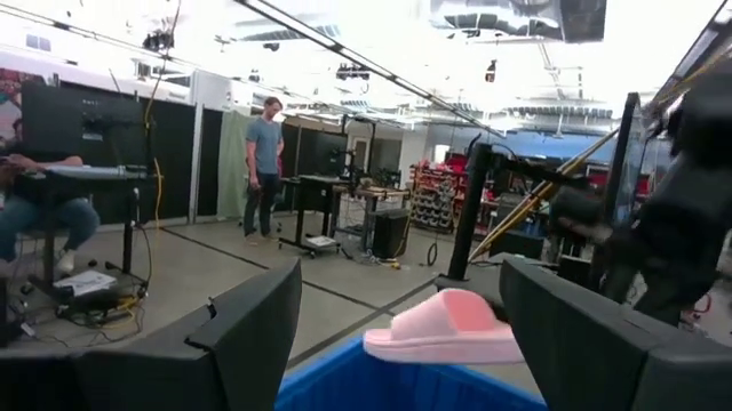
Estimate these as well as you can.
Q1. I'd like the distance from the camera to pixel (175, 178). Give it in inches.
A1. The estimated depth of pixel (175, 178) from the camera is 193.8in.

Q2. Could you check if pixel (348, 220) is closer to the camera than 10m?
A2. yes

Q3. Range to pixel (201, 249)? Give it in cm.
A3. In this image, the depth of pixel (201, 249) is roughly 426.2cm.

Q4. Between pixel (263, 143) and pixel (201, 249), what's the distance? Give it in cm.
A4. Taking depth into account, pixel (263, 143) and pixel (201, 249) are 148.5cm apart.

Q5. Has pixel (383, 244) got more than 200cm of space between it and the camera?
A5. yes

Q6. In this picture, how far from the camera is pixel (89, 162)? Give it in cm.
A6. Pixel (89, 162) lies at roughly 257.6cm from the camera.

